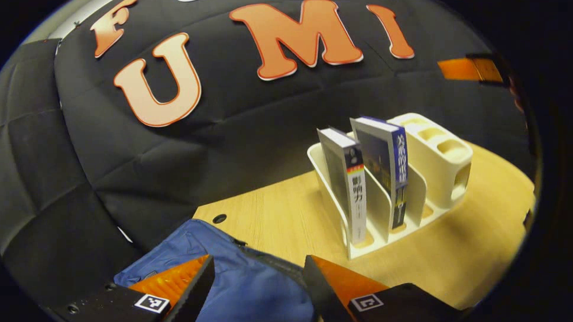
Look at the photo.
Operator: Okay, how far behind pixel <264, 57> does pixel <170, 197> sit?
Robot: 18.7 cm
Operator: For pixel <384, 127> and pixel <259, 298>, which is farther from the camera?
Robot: pixel <384, 127>
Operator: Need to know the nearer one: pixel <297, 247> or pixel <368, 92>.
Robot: pixel <297, 247>
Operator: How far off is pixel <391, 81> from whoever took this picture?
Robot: 59.6 cm
